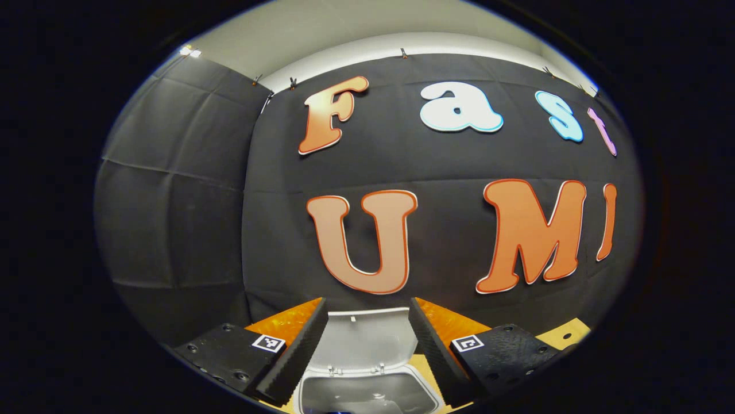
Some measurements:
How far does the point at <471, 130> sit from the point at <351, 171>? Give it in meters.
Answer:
0.389 m
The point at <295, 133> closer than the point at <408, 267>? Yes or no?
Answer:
No
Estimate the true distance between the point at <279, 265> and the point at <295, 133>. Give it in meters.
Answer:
0.595 m
